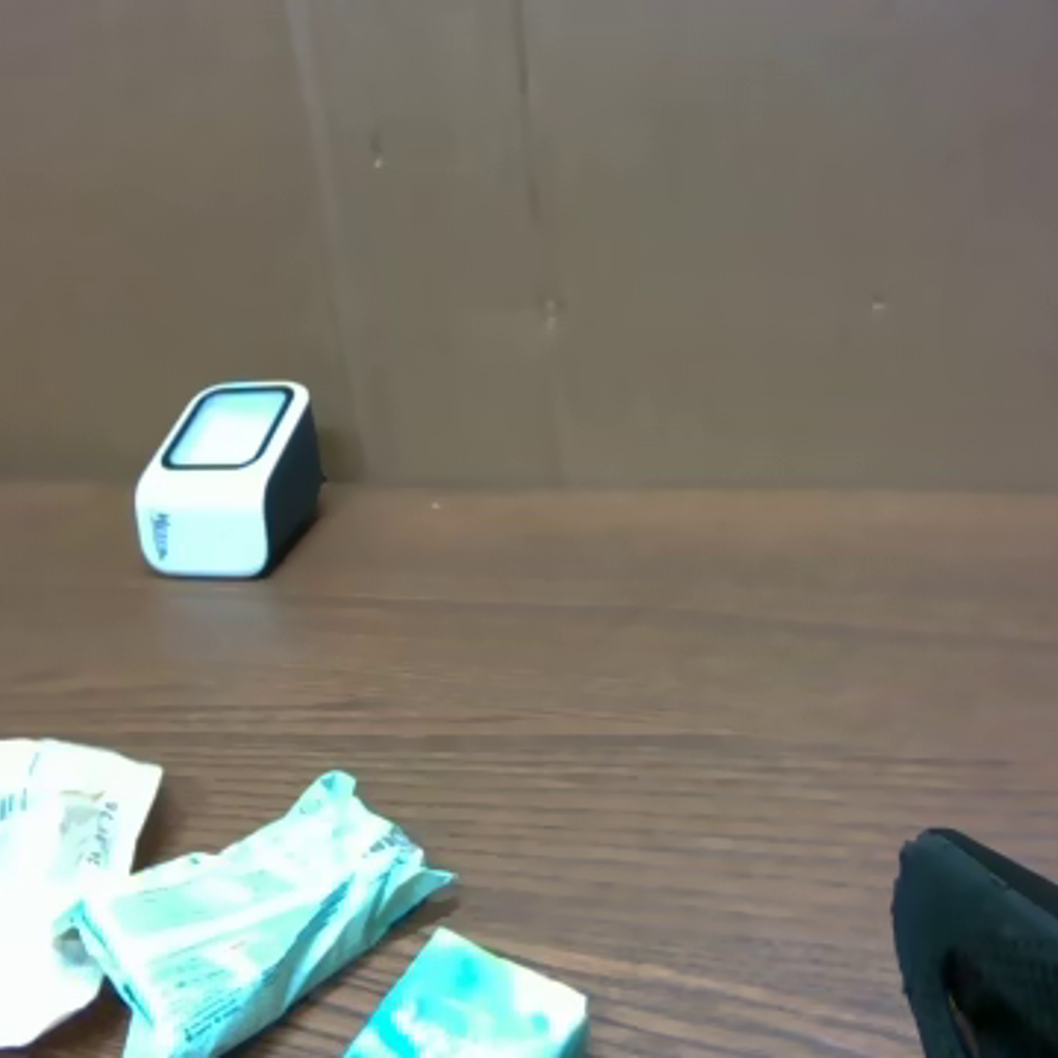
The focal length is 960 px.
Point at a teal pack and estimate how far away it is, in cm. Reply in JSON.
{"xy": [471, 1003], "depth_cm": 26.3}
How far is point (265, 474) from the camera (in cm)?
57.0
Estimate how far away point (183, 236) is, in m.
0.676
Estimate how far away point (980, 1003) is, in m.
0.081
